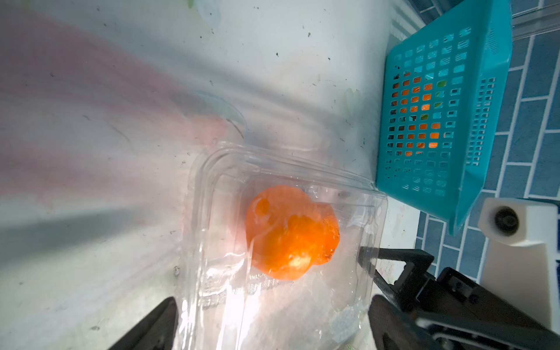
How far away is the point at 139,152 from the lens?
11.4 centimetres

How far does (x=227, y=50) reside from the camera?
137mm

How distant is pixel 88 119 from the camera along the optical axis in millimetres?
98

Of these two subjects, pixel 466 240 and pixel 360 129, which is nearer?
pixel 360 129

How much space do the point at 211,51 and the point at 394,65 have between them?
26.1cm

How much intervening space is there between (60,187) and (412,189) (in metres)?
0.342

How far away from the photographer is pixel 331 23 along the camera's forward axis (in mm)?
198

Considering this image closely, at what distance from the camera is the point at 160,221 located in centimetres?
12.6

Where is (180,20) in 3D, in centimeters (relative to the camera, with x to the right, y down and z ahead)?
(-5.5, -9.3, 11.7)

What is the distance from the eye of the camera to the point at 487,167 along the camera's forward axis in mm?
475

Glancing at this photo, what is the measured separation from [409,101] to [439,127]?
4.8 centimetres

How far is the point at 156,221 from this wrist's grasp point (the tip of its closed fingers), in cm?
8.5

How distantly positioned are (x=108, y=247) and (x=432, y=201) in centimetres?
32.7

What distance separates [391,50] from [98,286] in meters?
0.386

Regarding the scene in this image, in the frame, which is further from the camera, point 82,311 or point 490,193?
point 490,193

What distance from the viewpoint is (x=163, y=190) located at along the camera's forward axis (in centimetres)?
12.4

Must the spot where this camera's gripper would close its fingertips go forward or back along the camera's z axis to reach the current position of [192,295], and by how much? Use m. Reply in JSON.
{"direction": "forward", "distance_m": 0.048}

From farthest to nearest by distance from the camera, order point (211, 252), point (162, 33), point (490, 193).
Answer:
point (490, 193) → point (211, 252) → point (162, 33)

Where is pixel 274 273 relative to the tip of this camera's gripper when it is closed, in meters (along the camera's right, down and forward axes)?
(0.000, 0.007, 0.044)

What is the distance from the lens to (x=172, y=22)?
114 mm

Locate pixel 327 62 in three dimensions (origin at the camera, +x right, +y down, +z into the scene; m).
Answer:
(0.055, -0.121, 0.202)

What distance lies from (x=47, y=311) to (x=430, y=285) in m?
0.289

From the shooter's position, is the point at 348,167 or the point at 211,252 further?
the point at 348,167

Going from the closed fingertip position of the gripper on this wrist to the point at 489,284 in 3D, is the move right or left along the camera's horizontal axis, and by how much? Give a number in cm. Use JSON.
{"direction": "right", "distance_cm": 17.0}

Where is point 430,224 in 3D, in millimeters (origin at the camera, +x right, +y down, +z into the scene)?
(459, 102, 575)

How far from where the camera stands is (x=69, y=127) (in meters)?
0.095

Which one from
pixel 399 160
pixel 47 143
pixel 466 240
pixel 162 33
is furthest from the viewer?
pixel 466 240
